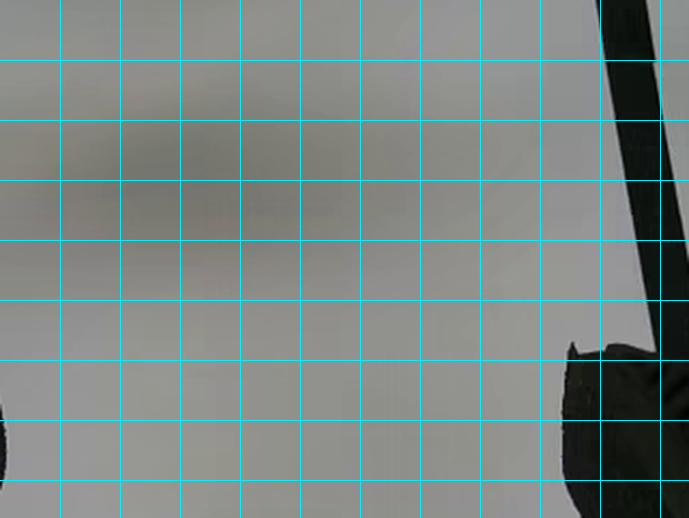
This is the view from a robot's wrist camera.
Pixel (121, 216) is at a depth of 0.325 m.
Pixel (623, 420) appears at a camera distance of 0.095 m.
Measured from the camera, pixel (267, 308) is 0.313 m away.
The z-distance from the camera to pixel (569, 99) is 0.331 m.
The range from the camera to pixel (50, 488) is 0.299 m.
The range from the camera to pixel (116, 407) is 0.306 m.
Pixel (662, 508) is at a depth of 0.083 m.
